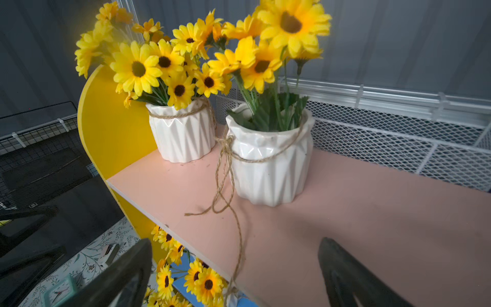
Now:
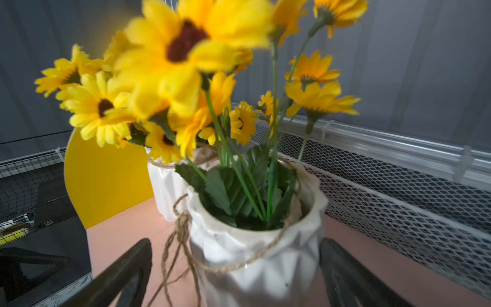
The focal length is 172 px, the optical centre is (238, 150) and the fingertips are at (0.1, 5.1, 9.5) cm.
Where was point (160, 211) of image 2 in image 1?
[165, 158]
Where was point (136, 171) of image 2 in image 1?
[137, 129]
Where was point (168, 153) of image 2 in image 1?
[179, 102]
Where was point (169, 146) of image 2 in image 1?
[179, 97]
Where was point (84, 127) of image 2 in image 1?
[125, 82]
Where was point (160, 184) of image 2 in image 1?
[166, 133]
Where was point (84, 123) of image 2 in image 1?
[124, 79]
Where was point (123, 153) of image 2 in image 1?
[126, 112]
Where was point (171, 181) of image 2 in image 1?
[176, 129]
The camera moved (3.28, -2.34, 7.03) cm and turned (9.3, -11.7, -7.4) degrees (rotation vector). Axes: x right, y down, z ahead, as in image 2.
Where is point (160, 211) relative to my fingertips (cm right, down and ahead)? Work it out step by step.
Match in image 1: (165, 158)
Lens distortion: small
With the camera's turn undone = (165, 158) rotated by (-9.3, 11.7, 7.4) degrees = (201, 178)
Disparity in x = 201 - 160 = 41 px
Pixels from centre = 201 - 238 = -37 px
Depth = (focal length × move right - pixels from centre × move ahead) / disparity = (172 × 3.28 - (-37) × 7.03) / 41 = (564.16 - (-260.11)) / 41 = 824.27 / 41 = 20.1 cm
Right of the camera ≈ -9.1 cm
Down from the camera ≈ 6.7 cm
Offset = (right, down, depth) - fingertips = (-9.1, 6.7, 20.1) - (0.1, 5.1, 9.5) = (-9.2, 1.6, 10.6) cm
Between the fingers? no
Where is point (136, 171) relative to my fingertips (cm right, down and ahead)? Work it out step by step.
Match in image 1: (137, 129)
Lens distortion: small
With the camera's turn undone = (137, 129) rotated by (-9.3, 11.7, 7.4) degrees = (182, 148)
Disparity in x = 182 - 136 = 46 px
Pixels from centre = 182 - 238 = -56 px
Depth = (focal length × move right - pixels from centre × move ahead) / disparity = (172 × 3.28 - (-56) × 7.03) / 46 = (564.16 - (-393.68)) / 46 = 957.84 / 46 = 20.8 cm
Right of the camera ≈ -12.2 cm
Down from the camera ≈ 2.3 cm
Offset = (right, down, depth) - fingertips = (-12.2, 2.3, 20.8) - (0.1, 5.1, 9.5) = (-12.3, -2.8, 11.3) cm
Between the fingers? no
